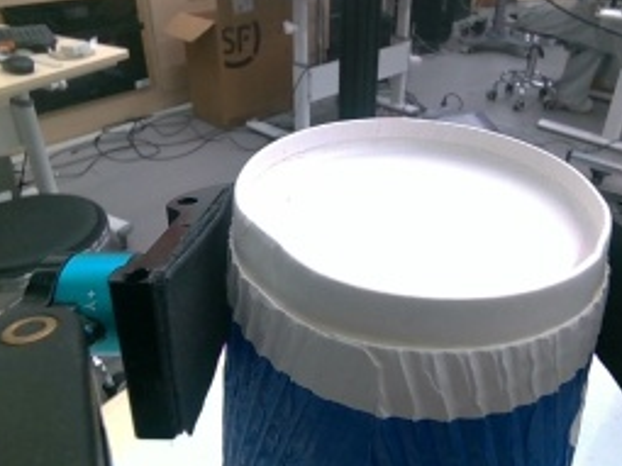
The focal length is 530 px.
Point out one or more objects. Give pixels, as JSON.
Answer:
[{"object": "top cup", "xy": [411, 289]}]

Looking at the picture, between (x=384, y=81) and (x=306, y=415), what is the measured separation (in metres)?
3.149

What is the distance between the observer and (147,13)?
261.2 cm

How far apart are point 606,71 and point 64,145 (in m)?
2.839

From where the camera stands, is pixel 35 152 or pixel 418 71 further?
pixel 418 71

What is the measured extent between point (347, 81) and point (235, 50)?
125.4cm

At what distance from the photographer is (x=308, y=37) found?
7.201 feet

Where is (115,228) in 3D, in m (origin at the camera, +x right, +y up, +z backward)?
(-0.644, 0.018, -1.820)

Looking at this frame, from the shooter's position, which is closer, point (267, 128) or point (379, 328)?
point (379, 328)

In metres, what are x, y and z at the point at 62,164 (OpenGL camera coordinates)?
(-1.071, 0.298, -2.371)

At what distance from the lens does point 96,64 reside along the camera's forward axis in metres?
1.475

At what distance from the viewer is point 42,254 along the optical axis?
1.089m

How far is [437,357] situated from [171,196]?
214.9 centimetres

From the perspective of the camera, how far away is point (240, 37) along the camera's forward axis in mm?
2491

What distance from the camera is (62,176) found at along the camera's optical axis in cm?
228.3

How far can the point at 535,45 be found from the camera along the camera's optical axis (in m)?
2.992

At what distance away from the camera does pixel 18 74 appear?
1.355 m

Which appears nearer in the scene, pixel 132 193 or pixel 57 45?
pixel 57 45
